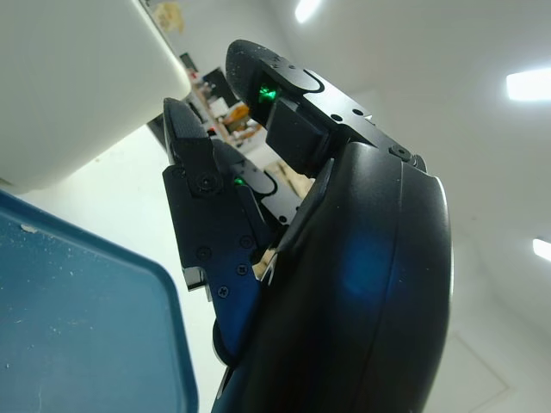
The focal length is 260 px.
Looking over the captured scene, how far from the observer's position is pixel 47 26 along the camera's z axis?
0.152 meters

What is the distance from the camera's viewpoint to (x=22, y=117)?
0.583ft

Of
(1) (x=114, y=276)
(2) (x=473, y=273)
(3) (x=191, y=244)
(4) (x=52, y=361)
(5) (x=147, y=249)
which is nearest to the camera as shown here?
(3) (x=191, y=244)

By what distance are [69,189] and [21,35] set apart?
0.136m

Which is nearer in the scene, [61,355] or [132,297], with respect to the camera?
[61,355]

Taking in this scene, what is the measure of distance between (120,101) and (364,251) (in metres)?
0.213

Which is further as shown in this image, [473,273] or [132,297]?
[473,273]

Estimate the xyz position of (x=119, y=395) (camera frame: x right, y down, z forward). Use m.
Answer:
(-0.100, 0.132, 0.173)

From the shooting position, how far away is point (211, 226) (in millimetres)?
79

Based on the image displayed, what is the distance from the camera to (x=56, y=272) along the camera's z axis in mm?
183

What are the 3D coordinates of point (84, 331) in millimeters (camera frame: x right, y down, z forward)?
(-126, 90, 177)

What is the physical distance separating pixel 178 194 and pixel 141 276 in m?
0.220

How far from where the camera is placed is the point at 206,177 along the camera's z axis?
8.4 centimetres

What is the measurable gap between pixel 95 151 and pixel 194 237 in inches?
7.97

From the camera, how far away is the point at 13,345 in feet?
0.441

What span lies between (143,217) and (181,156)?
0.281 meters

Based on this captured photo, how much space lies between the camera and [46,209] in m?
0.210

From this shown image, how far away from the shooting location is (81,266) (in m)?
0.204

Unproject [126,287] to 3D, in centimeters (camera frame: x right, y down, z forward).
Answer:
(-12.7, 7.8, 23.6)

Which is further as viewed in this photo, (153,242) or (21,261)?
(153,242)

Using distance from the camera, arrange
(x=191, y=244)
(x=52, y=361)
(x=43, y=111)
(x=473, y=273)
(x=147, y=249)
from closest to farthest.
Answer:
(x=191, y=244) < (x=52, y=361) < (x=43, y=111) < (x=147, y=249) < (x=473, y=273)

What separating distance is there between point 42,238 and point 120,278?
0.070 m

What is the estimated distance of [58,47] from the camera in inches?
6.32
